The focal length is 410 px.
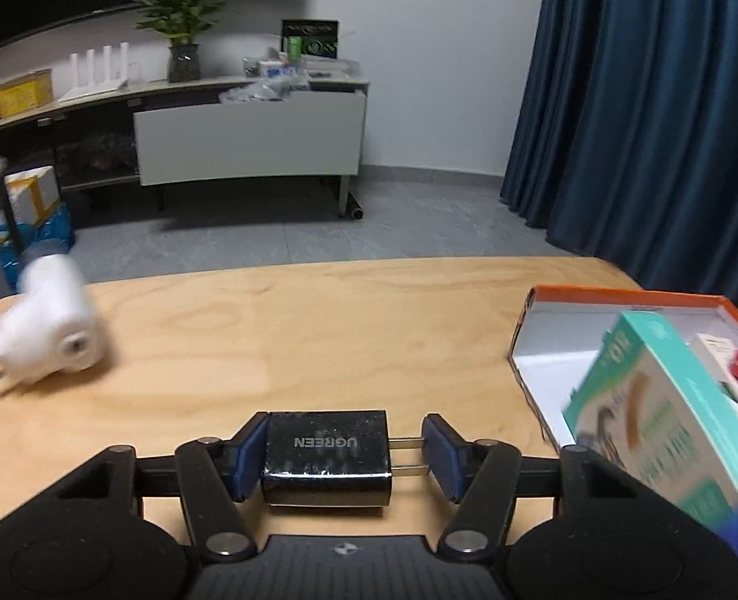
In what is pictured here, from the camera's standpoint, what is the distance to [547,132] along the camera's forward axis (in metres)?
1.314

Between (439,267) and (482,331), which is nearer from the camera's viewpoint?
(482,331)

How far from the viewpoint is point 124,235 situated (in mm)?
1064

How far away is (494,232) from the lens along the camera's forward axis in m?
1.373

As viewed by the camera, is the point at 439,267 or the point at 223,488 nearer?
the point at 223,488

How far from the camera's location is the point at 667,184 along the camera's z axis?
917 millimetres

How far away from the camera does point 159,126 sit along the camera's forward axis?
856 millimetres

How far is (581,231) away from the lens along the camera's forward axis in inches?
51.47

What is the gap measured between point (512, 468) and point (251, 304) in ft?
0.640

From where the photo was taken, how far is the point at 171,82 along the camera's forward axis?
3.256 feet

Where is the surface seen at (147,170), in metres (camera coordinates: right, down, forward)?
(-0.576, -0.354, 0.918)

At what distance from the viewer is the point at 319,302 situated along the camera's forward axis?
25.4 centimetres

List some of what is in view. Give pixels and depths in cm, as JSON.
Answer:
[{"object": "light wooden table", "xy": [296, 334], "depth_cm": 22.6}, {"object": "glossy black UGREEN plug charger", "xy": [327, 456], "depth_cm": 12.7}]

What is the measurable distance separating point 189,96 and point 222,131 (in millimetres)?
185

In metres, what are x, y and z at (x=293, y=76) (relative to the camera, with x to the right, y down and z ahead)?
(-0.204, -0.639, 1.011)

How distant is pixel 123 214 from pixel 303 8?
952 millimetres

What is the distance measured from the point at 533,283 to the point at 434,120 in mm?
1412

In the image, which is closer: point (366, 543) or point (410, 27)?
point (366, 543)
